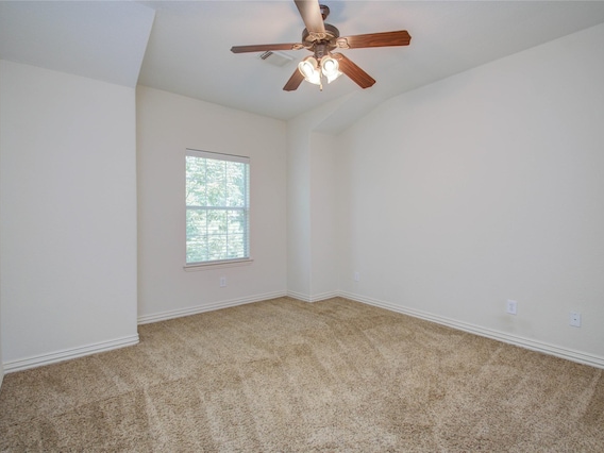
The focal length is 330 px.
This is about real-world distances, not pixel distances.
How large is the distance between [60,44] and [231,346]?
2690mm

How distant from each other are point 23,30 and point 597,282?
14.7ft

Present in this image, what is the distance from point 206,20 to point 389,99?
7.49 feet

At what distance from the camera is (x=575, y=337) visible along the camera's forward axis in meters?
2.55

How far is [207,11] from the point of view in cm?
233

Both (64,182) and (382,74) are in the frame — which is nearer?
(64,182)

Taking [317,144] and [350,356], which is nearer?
[350,356]

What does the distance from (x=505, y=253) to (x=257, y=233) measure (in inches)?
114

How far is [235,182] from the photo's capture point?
430cm

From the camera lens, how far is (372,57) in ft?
9.87

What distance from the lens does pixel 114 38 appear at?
2.45 metres

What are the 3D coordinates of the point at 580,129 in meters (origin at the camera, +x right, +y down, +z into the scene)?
(2.14, -0.75, 2.51)

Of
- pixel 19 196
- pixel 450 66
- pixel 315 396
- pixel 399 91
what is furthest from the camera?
pixel 399 91

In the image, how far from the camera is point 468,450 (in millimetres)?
1574

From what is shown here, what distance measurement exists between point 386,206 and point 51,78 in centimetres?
344

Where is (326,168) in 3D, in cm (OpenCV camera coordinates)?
(35, -80, 456)

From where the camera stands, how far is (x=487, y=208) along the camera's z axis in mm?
3063

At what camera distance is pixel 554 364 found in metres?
2.49

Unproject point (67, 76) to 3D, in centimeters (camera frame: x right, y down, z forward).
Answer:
(-189, -121, 267)

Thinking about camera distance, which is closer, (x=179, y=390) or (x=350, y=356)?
(x=179, y=390)

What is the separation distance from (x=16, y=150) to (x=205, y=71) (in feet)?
5.55

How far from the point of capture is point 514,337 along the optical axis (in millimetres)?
2881

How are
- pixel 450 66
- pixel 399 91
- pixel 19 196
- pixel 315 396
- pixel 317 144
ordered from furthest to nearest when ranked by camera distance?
pixel 317 144 > pixel 399 91 > pixel 450 66 > pixel 19 196 > pixel 315 396
